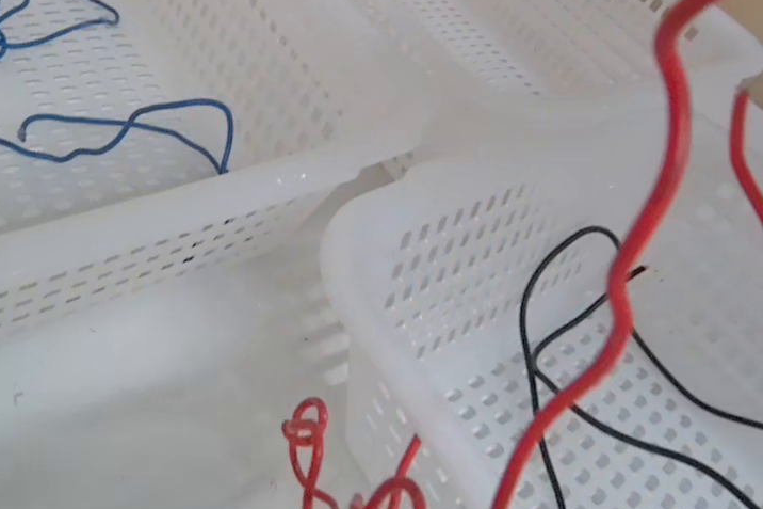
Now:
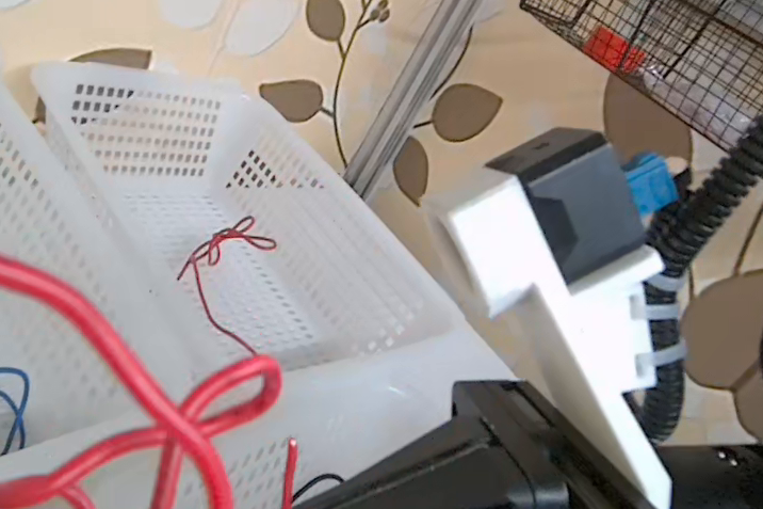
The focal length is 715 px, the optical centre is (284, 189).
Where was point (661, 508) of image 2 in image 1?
out of view
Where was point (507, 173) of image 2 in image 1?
moved
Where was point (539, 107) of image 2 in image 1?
out of view
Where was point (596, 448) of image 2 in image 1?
moved
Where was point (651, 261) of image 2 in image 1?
moved
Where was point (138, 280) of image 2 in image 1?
out of view
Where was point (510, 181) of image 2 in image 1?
moved
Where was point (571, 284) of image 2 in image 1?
moved
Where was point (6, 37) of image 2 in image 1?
out of view
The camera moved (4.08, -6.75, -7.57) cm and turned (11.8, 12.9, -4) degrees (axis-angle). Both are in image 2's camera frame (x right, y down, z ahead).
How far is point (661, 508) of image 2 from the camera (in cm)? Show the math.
Same point in image 1: out of view, so can't triangulate
Depth ~ 17.6 cm
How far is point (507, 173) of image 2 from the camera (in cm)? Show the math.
Same point in image 1: it moved, so can't triangulate
Depth ~ 17.8 cm
